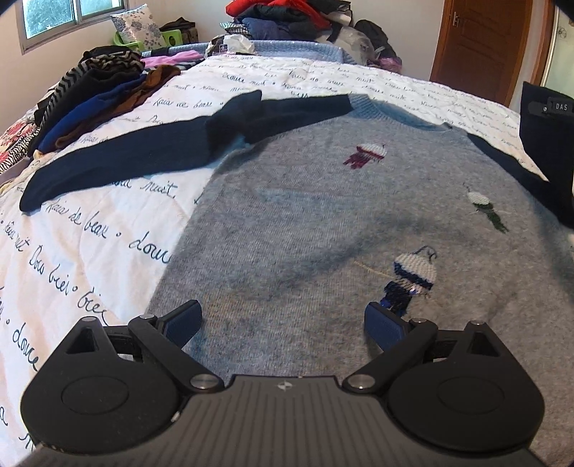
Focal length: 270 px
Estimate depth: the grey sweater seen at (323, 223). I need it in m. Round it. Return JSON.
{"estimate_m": 0.22}
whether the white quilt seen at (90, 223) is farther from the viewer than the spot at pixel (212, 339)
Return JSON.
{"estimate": true}
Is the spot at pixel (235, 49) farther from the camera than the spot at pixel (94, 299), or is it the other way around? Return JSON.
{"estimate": "spot at pixel (235, 49)"}
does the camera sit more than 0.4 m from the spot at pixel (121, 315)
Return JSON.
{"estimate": false}
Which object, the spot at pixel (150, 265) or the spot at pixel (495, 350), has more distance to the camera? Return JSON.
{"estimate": "spot at pixel (150, 265)"}
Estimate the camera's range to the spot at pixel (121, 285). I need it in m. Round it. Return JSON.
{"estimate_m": 0.18}
